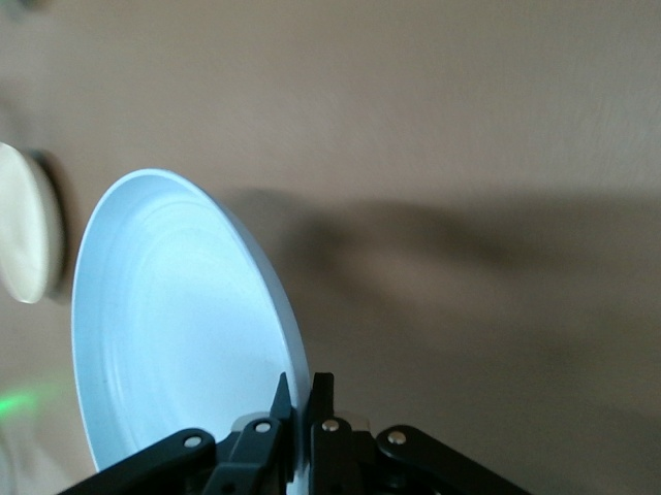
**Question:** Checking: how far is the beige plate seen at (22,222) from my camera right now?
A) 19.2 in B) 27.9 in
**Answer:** A

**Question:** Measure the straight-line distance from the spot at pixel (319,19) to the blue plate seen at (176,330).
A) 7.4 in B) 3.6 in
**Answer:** A

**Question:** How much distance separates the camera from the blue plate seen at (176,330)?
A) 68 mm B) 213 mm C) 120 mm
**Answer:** B

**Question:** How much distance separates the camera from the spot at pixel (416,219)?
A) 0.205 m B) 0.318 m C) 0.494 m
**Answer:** A

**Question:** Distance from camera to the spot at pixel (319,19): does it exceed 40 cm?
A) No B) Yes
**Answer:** A

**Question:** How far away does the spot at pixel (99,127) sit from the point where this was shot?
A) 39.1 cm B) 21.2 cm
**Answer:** A

